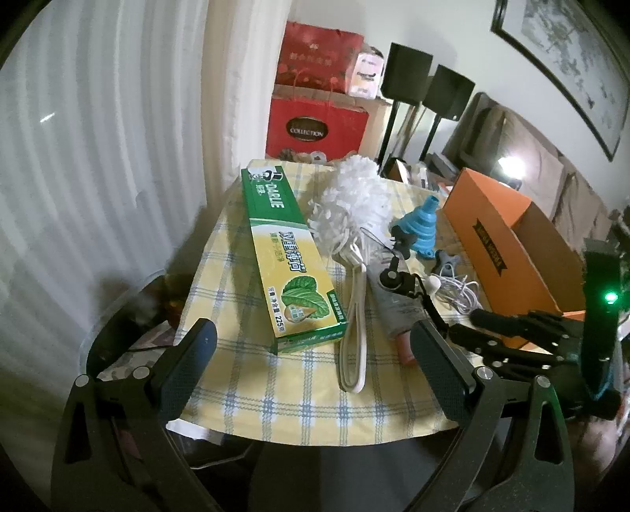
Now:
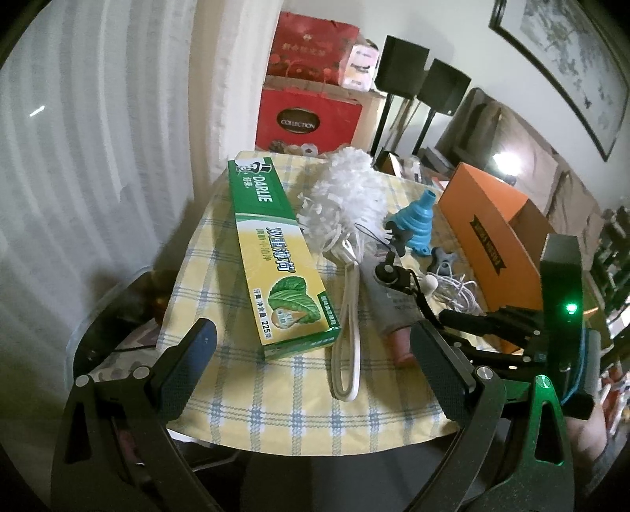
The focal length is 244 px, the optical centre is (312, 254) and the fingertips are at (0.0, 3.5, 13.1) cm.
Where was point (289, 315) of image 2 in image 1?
[300, 311]
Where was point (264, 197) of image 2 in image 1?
[276, 203]
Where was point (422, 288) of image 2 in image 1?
[426, 289]
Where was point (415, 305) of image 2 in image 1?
[420, 306]
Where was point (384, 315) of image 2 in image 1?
[389, 318]
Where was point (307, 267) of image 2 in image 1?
[317, 268]
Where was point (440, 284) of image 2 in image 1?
[443, 285]
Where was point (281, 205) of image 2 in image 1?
[292, 211]
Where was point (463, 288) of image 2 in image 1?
[465, 288]
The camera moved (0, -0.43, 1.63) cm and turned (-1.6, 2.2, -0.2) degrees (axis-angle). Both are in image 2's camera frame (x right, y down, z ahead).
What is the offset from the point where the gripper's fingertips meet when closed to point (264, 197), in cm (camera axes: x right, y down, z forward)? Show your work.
In image 1: (276, 203)
Lens distortion: small
Corrected for the turn = (276, 203) rotated by (1.6, -2.2, 0.2) degrees = (266, 195)
Disparity in x = 266 - 264 = 2 px, too small to triangulate
Depth by eye: about 23.5 cm
Right of the camera: about -4.8 cm
Down from the camera: about -5.7 cm
Offset = (right, down, depth) - fingertips = (-4.8, -5.7, 23.5) - (0.0, 3.5, 13.1) = (-4.8, -9.2, 10.4) cm
Is that point where the fingertips would close? no
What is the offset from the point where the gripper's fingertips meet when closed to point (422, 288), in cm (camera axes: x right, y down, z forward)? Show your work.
In image 1: (426, 289)
Lens distortion: small
Corrected for the turn = (426, 289) rotated by (1.6, -2.2, 0.2) degrees = (414, 282)
Disparity in x = 414 - 422 = -8 px, too small to triangulate
Depth by eye: about 22.7 cm
Right of the camera: about 11.1 cm
Down from the camera: about 3.5 cm
Offset = (right, down, depth) - fingertips = (11.1, 3.5, 22.7) - (0.0, 3.5, 13.1) = (11.1, 0.0, 9.6) cm
Is that point where the fingertips would close? no
